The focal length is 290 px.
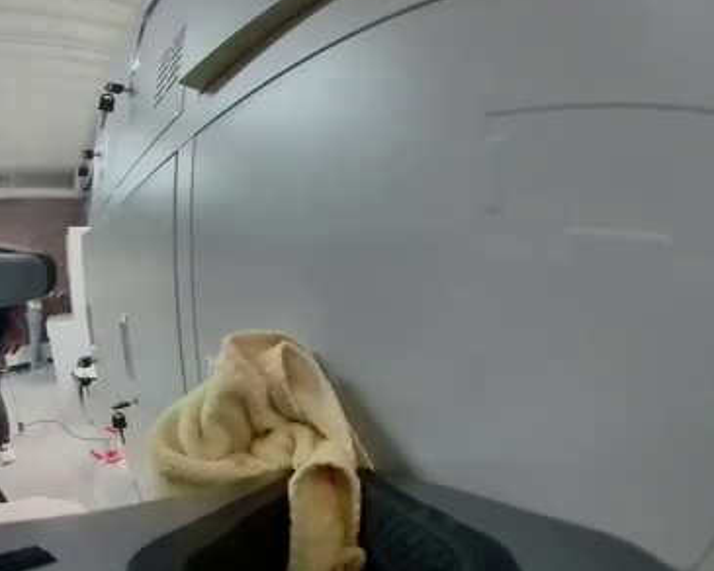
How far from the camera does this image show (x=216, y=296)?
0.161m

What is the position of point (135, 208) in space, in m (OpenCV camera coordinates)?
(-0.234, -0.090, 0.268)

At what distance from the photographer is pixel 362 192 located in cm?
9.8

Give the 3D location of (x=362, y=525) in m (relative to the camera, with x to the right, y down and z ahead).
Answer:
(0.004, 0.084, 0.084)

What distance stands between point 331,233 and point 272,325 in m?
0.052

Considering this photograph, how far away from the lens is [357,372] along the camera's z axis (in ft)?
0.333

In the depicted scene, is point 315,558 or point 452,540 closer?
point 452,540

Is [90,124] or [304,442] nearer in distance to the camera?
[304,442]

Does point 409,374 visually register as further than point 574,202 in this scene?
Yes

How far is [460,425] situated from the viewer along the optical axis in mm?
79

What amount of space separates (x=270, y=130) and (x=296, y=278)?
0.071 meters

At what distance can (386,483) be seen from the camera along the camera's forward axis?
86 millimetres

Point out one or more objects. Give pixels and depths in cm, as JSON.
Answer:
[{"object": "door", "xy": [585, 219], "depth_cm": 6.1}, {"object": "cloth", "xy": [253, 413], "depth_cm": 9.9}]

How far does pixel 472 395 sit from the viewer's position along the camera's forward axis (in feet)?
0.254

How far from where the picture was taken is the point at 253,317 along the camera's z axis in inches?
5.46

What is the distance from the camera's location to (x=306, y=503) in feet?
0.258

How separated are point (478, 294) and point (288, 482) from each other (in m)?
0.084

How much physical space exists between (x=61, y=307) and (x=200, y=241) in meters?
4.464
